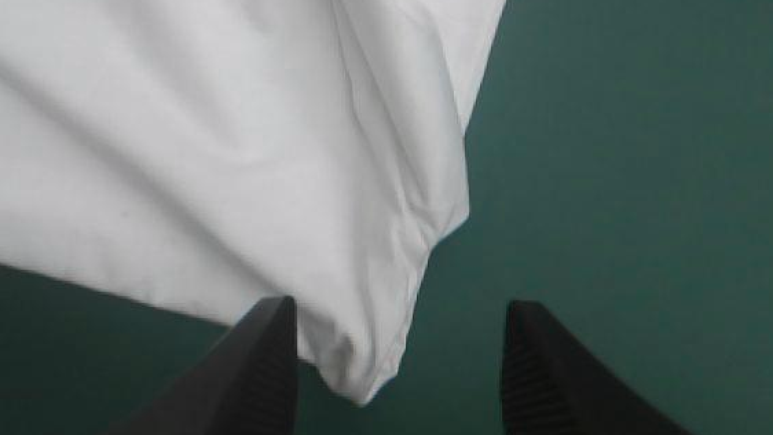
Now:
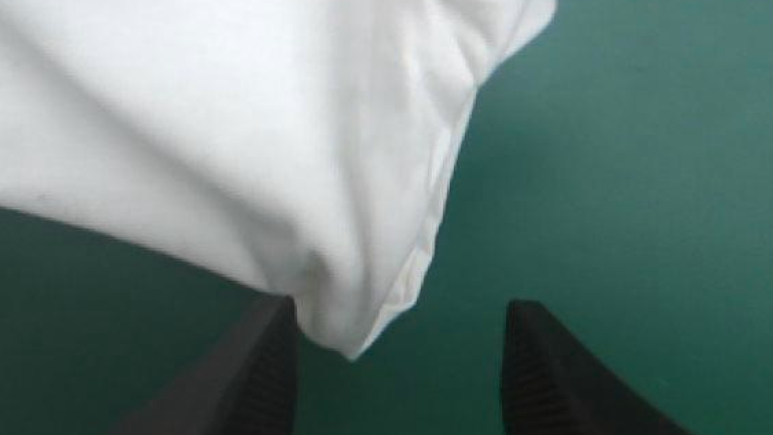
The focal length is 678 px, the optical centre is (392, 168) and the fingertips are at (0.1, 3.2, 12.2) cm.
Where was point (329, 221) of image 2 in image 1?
[352, 320]
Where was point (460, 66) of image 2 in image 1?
[420, 240]
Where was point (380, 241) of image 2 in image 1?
[379, 330]
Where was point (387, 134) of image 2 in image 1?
[383, 273]
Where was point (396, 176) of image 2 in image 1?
[385, 297]
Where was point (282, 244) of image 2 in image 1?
[324, 334]
